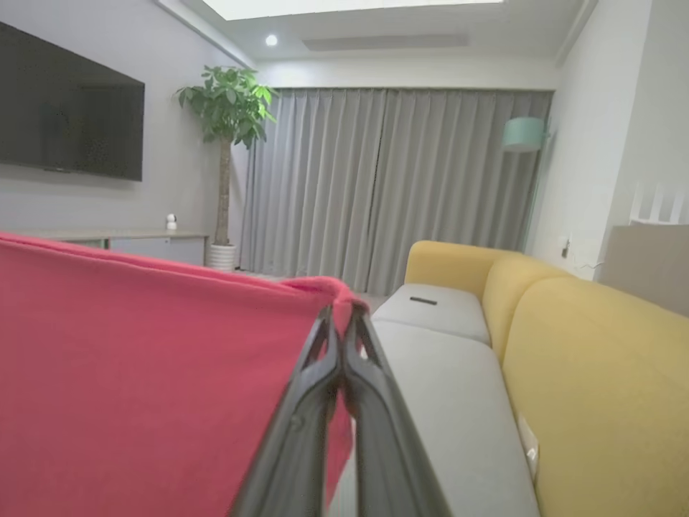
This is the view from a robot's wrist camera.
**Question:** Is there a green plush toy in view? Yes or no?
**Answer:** No.

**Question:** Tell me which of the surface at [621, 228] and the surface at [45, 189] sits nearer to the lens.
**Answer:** The surface at [621, 228].

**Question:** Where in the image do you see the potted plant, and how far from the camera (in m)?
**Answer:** [227, 100], 3.19 m

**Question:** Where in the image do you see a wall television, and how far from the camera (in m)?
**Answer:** [29, 123], 1.94 m

